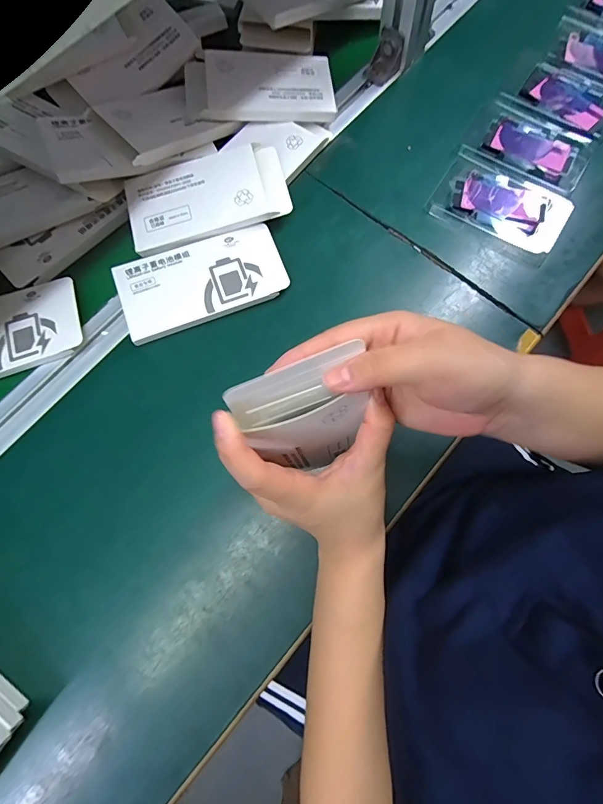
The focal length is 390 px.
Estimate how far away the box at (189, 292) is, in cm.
37.8
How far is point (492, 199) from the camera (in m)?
0.388
